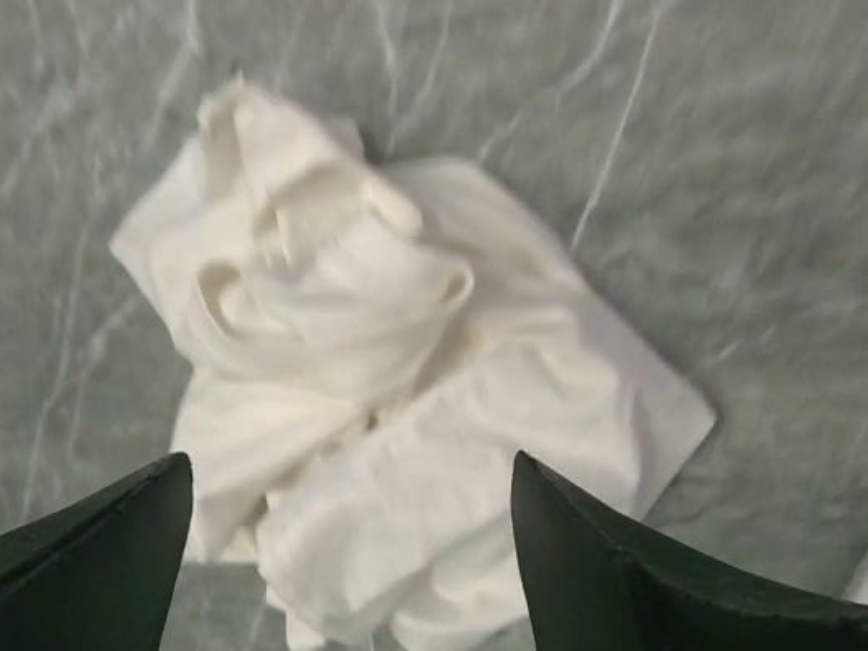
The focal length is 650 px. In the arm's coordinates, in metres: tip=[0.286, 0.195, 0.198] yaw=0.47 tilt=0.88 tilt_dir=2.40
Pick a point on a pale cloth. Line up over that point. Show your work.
Pale cloth: at (388, 329)
Going straight down, the gripper lands at: (482, 417)
Gap right in the picture ≈ -0.032 m
Gap up in the picture ≈ 0.036 m
Picture right, in the arm's axes = (cos(yaw), sin(yaw)) = (cos(0.47), sin(0.47)) = (0.892, 0.453)
Picture up, in the arm's axes = (-sin(yaw), cos(yaw)) = (-0.453, 0.892)
Move = gap right * picture right + gap up * picture up = -0.032 * (0.892, 0.453) + 0.036 * (-0.453, 0.892) = (-0.045, 0.018) m
Goal = tip + move = (0.286, 0.195) + (-0.045, 0.018) = (0.241, 0.213) m
Distance to move = sqrt((-0.045)^2 + 0.018^2) = 0.048 m
Lined up before the move (within 0.02 m)? 0.048 >= 0.02, so no
